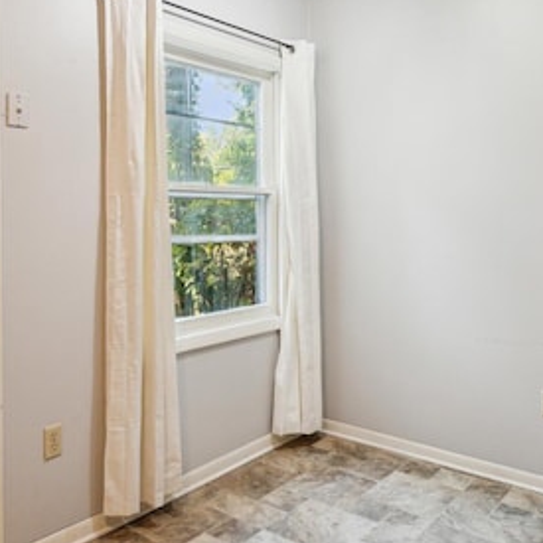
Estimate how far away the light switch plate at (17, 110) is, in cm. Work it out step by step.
Edge pixels: (17, 92), (17, 129)
Physical size ≈ 13.1 cm
Size in pixels = 129 − 92 = 37 px
Focal length ≈ 580 px
Depth = focal length × physical size ÷ size in pixels = 580 × 13.1 ÷ 37 = 205.4 cm
